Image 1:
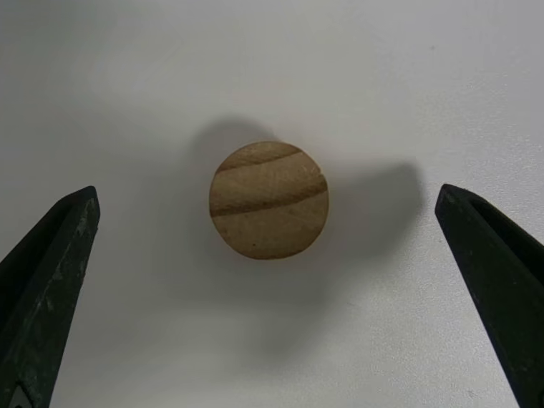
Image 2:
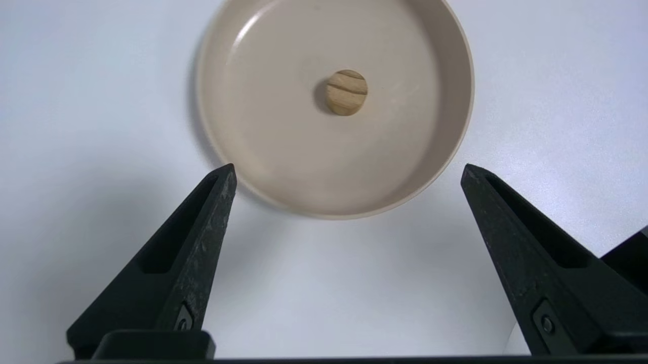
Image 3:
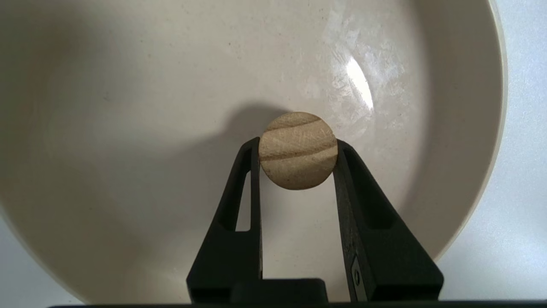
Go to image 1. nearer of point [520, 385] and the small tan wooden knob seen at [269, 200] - point [520, 385]
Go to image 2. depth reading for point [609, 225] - 27 centimeters
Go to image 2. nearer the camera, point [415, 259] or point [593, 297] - point [593, 297]
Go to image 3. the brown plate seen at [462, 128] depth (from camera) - 13 centimeters
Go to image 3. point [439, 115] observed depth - 13 centimeters
